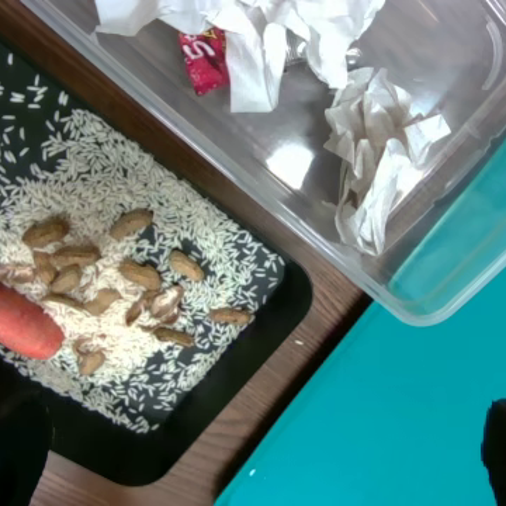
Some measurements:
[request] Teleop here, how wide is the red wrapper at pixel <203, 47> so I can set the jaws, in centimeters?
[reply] about 2.0 cm
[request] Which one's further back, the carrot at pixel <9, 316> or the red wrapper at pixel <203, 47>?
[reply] the carrot
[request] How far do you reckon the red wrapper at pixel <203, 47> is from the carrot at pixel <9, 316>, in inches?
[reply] about 7.5 in
